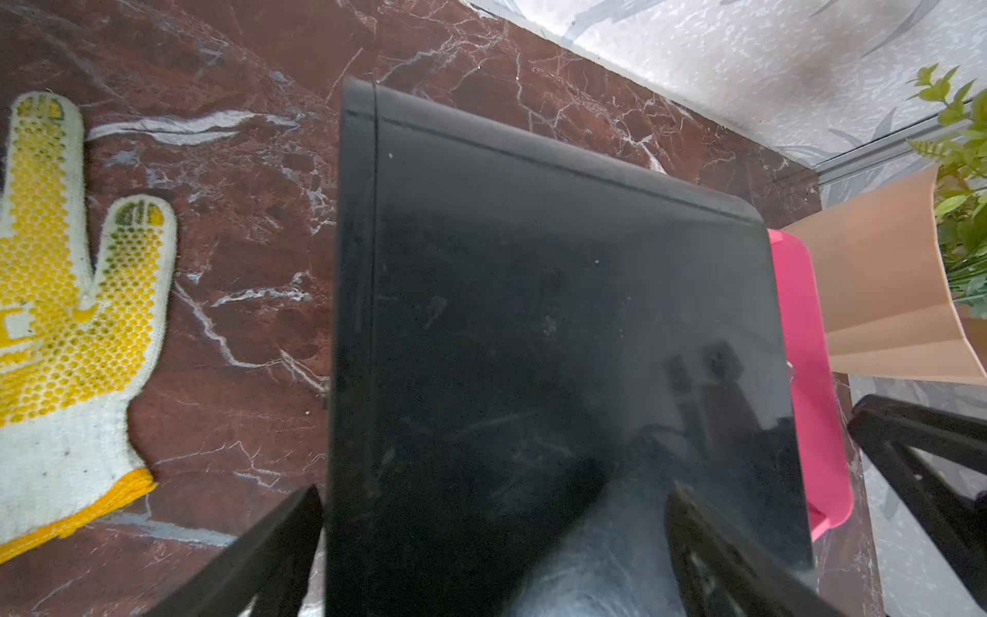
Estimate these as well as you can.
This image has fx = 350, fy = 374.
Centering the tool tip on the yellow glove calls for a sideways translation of 21.9cm left.
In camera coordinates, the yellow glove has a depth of 18.4cm.
